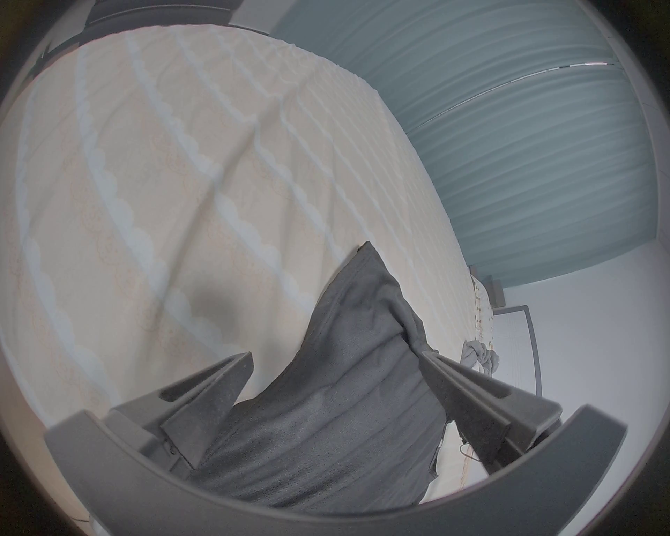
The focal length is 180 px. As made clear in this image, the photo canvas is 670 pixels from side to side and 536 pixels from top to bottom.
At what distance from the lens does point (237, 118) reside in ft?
0.470

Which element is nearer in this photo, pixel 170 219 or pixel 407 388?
pixel 170 219

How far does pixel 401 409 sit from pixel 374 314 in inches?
6.42

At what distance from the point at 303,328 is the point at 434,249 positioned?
525mm

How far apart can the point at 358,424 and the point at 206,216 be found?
248 millimetres

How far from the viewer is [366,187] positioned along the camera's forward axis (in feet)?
0.985

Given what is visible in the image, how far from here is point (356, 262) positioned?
20.7 cm

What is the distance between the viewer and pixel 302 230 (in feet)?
0.590

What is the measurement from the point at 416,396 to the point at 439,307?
258 mm

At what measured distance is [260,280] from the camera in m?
0.140

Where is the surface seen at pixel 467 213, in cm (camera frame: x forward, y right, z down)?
(124.9, 109.6, -44.5)

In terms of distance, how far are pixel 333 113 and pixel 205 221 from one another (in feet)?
1.136

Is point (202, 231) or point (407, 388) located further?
point (407, 388)

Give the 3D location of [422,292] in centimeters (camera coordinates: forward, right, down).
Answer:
(36.8, 19.1, 5.4)

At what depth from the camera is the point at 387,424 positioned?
19.3cm

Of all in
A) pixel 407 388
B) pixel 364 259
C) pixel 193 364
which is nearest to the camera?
pixel 193 364

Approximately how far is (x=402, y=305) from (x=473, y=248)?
165.7 centimetres

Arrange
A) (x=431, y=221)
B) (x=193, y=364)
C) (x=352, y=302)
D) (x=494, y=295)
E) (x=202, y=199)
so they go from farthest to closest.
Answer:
(x=494, y=295) > (x=431, y=221) > (x=352, y=302) > (x=202, y=199) > (x=193, y=364)

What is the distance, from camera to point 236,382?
0.238ft

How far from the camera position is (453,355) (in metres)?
0.478

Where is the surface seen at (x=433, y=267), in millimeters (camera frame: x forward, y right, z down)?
(475, 281, 1)

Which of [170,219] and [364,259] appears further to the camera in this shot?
[364,259]

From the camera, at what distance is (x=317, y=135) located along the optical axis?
23.9 cm
